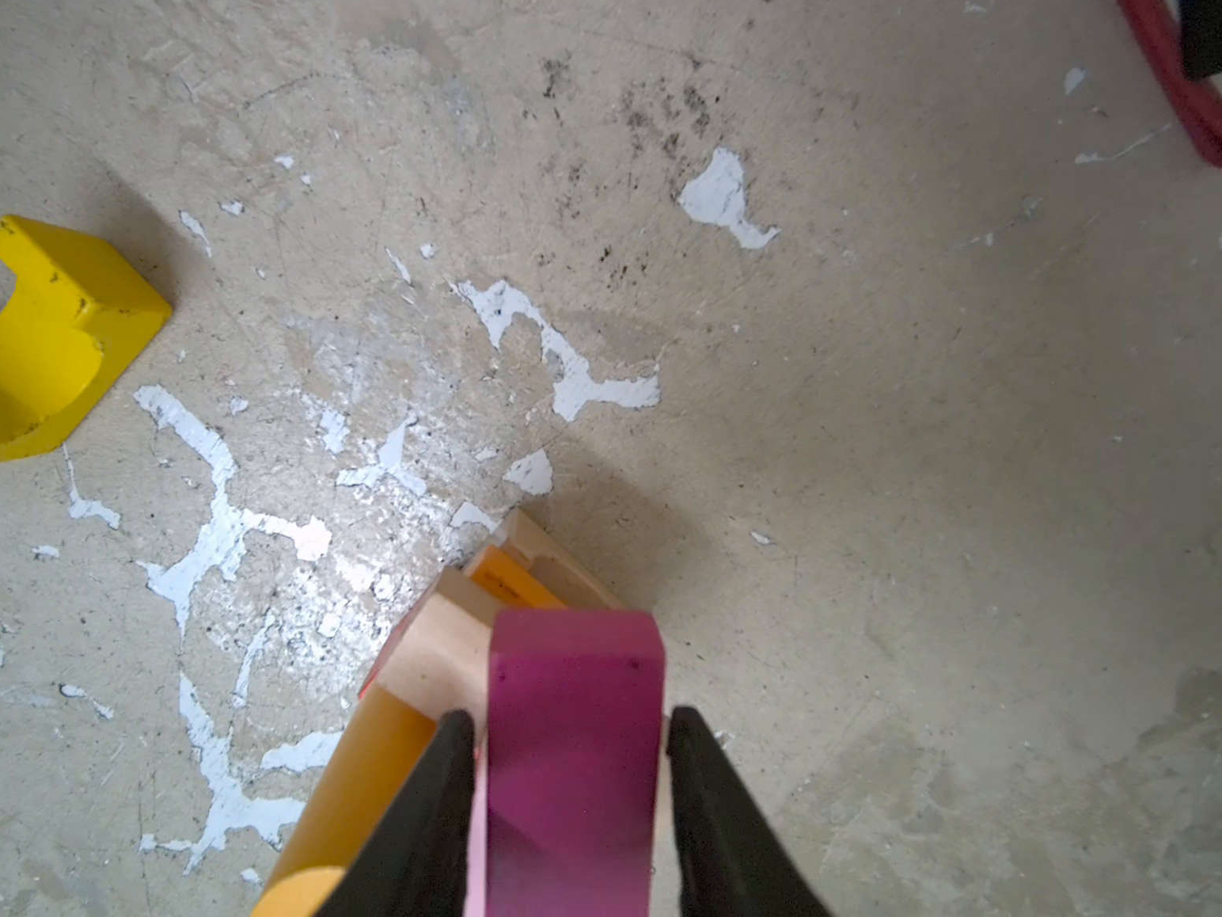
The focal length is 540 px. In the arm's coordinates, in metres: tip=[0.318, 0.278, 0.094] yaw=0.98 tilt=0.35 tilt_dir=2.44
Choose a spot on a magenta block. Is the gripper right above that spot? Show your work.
Magenta block: pixel (573, 749)
Going straight down, the gripper lands at: (561, 745)
Offset right in the image ~ 0.002 m
Offset up in the image ~ 0.003 m
Image right, in the arm's axes = (cos(yaw), sin(yaw)) = (cos(0.98), sin(0.98)) = (0.557, 0.830)
Image up, in the arm's axes = (-sin(yaw), cos(yaw)) = (-0.830, 0.557)
Move = offset right * image right + offset up * image up = 0.002 * (0.557, 0.830) + 0.003 * (-0.830, 0.557) = (-0.001, 0.003) m
Goal = tip + move = (0.318, 0.278) + (-0.001, 0.003) = (0.317, 0.281) m
Distance to move = sqrt((-0.001)**2 + 0.003**2) = 0.003 m
Lined up (within 0.02 m)? 0.003 < 0.02, so yes
